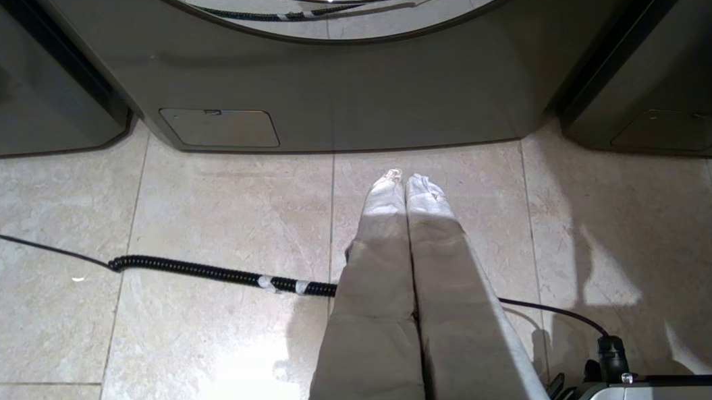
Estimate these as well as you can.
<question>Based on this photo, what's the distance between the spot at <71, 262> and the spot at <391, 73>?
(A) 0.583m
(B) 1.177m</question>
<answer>A</answer>
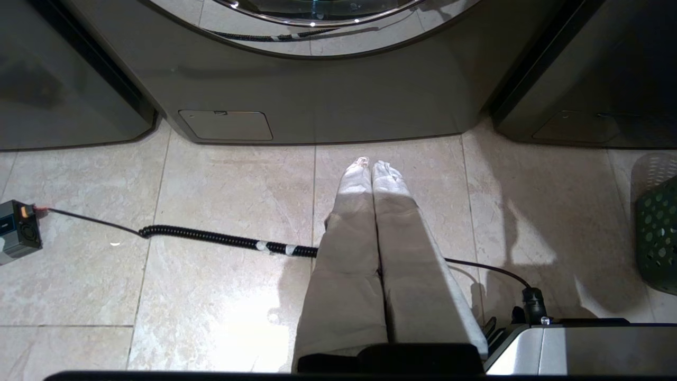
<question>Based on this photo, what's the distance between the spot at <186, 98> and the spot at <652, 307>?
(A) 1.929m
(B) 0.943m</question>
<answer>B</answer>
